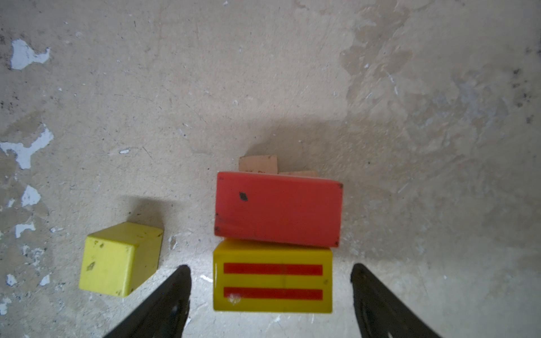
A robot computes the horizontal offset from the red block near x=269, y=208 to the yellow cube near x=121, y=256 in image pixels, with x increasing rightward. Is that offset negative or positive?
Negative.

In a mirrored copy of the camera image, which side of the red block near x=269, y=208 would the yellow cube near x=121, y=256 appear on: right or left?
Right.

